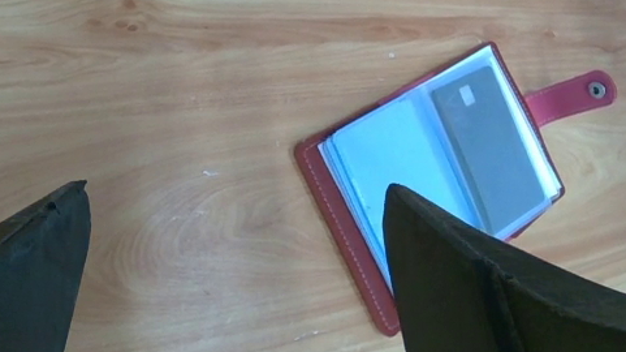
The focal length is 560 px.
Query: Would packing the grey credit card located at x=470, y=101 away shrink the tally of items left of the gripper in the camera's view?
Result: no
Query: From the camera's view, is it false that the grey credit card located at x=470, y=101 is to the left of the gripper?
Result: yes
